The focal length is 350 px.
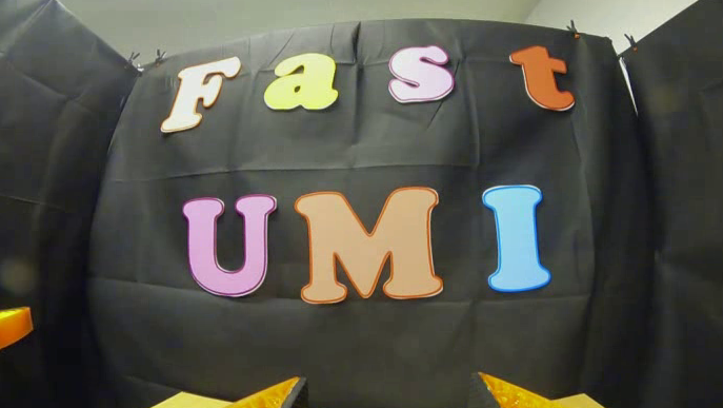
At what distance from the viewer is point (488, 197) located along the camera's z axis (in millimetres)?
829

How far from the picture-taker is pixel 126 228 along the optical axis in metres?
0.96

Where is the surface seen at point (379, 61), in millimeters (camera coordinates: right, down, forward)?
(50, -507, 1003)

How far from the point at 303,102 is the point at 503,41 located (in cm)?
68.1

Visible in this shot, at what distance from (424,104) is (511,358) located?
79.5 cm

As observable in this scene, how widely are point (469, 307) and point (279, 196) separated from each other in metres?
0.58

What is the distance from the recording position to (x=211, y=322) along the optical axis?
836 millimetres

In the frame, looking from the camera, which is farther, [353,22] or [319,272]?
[353,22]

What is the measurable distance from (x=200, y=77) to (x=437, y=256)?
104.9 cm

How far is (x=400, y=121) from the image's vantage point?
0.93 m

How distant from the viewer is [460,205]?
0.84 metres

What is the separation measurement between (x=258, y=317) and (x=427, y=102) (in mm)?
804

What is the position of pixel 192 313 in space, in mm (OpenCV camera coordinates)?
(-485, 329, 849)

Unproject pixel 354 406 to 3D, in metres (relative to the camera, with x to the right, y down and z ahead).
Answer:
(-0.025, 0.565, 0.728)

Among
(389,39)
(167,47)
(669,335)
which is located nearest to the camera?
(669,335)

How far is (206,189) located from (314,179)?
329 mm

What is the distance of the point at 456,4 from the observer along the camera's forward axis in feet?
6.13

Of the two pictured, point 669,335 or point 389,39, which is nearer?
point 669,335

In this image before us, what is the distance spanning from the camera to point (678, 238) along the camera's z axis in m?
0.68

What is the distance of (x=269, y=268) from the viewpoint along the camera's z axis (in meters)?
0.86

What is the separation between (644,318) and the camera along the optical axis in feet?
2.22

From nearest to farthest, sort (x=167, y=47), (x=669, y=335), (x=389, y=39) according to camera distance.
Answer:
(x=669, y=335) < (x=389, y=39) < (x=167, y=47)
